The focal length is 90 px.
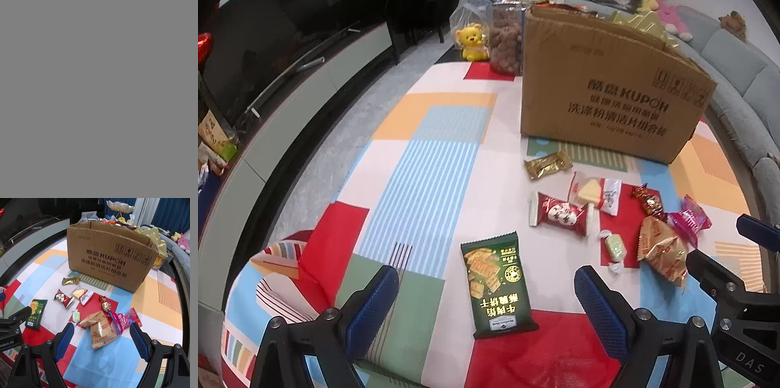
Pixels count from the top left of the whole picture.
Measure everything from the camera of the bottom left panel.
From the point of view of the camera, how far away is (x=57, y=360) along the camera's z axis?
5.5 cm

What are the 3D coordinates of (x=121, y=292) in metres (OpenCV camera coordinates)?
(0.078, -0.002, 0.265)

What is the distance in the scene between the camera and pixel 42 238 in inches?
38.70

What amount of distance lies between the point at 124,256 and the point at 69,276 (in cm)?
18.4

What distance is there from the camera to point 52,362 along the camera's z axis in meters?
0.045

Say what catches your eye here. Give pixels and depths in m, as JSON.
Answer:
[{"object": "tan packets", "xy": [99, 328], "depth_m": 0.161}]

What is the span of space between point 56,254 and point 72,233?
21.7 cm

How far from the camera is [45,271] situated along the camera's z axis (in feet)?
0.986

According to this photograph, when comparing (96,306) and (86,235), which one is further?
(96,306)

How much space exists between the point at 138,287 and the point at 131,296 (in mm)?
36

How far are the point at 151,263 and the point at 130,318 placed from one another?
0.437 feet

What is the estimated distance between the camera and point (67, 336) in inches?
3.40

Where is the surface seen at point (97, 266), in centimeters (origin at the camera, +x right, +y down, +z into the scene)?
(0.7, -7.2, 24.2)

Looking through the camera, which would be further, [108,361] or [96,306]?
[96,306]

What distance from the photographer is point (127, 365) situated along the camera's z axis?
0.147m

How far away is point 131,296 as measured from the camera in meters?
0.260

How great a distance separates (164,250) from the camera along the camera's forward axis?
276 mm

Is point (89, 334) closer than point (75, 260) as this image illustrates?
Yes
